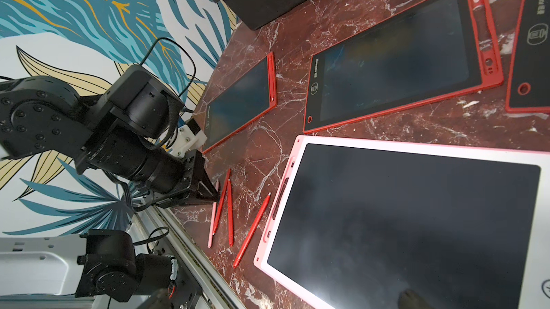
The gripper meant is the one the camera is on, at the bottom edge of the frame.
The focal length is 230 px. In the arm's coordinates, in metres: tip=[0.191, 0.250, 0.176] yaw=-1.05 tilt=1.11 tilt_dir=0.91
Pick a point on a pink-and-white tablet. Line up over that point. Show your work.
Pink-and-white tablet: pixel (471, 226)
Where the gripper would land: (392, 306)
Error right in the picture ≈ 0.075 m
Error up in the picture ≈ 0.055 m
Picture right, in the arm's axes = (cos(yaw), sin(yaw)) = (cos(-1.05), sin(-1.05)) = (0.498, -0.867)
Picture up, in the arm's axes = (-sin(yaw), cos(yaw)) = (0.867, 0.498)
Move = error right * picture right + error up * picture up = 0.075 * (0.498, -0.867) + 0.055 * (0.867, 0.498) = (0.085, -0.038) m
Target = tip + move = (0.191, 0.250) + (0.085, -0.038) = (0.276, 0.212) m
Distance to move = sqrt(0.085^2 + (-0.038)^2) = 0.093 m
Lined up before moving (within 0.02 m)? 0.093 >= 0.02, so no
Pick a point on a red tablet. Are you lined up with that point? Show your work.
Red tablet: pixel (425, 57)
Where the gripper would land: (392, 306)
Error right in the picture ≈ 0.090 m
Error up in the picture ≈ 0.238 m
Picture right, in the arm's axes = (cos(yaw), sin(yaw)) = (cos(-1.05), sin(-1.05)) = (0.498, -0.867)
Picture up, in the arm's axes = (-sin(yaw), cos(yaw)) = (0.867, 0.498)
Move = error right * picture right + error up * picture up = 0.090 * (0.498, -0.867) + 0.238 * (0.867, 0.498) = (0.251, 0.040) m
Target = tip + move = (0.191, 0.250) + (0.251, 0.040) = (0.442, 0.290) m
Distance to move = sqrt(0.251^2 + 0.040^2) = 0.254 m
Lined up (within 0.02 m)? 0.254 >= 0.02, so no
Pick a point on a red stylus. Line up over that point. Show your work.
Red stylus: pixel (266, 202)
Where the gripper would land: (392, 306)
Error right in the picture ≈ -0.155 m
Error up in the picture ≈ 0.128 m
Picture right, in the arm's axes = (cos(yaw), sin(yaw)) = (cos(-1.05), sin(-1.05)) = (0.498, -0.867)
Picture up, in the arm's axes = (-sin(yaw), cos(yaw)) = (0.867, 0.498)
Move = error right * picture right + error up * picture up = -0.155 * (0.498, -0.867) + 0.128 * (0.867, 0.498) = (0.034, 0.198) m
Target = tip + move = (0.191, 0.250) + (0.034, 0.198) = (0.225, 0.448) m
Distance to move = sqrt(0.034^2 + 0.198^2) = 0.201 m
Lined up before moving (within 0.02 m)? 0.201 >= 0.02, so no
